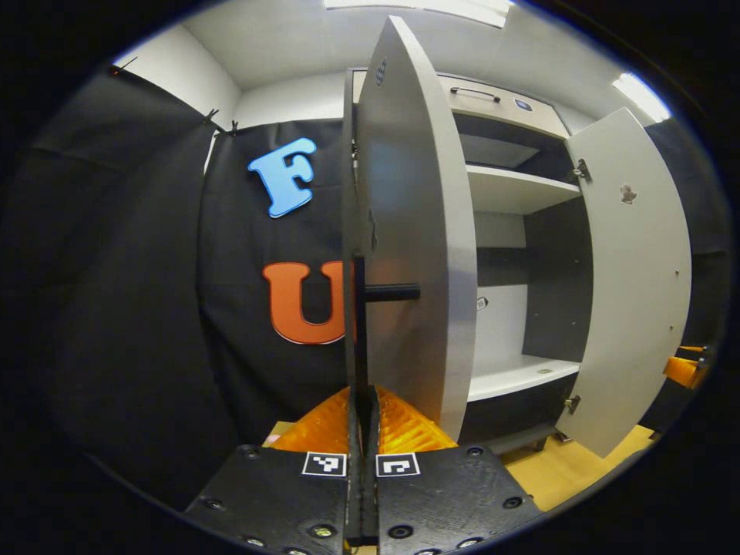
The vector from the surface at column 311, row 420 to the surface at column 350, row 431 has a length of 2.1 cm.
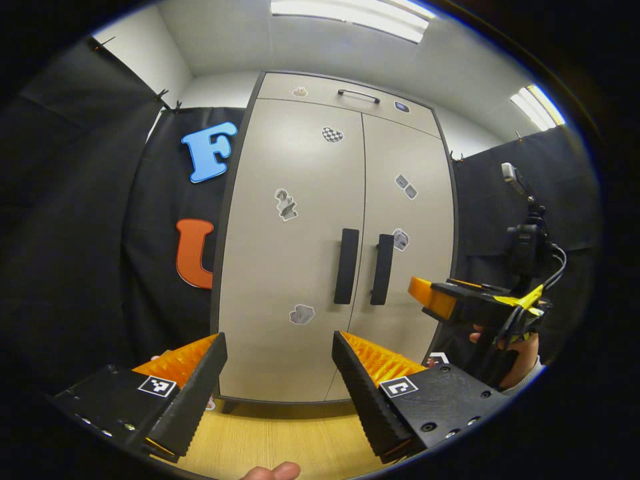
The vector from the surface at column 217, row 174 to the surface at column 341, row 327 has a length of 80.6 cm.
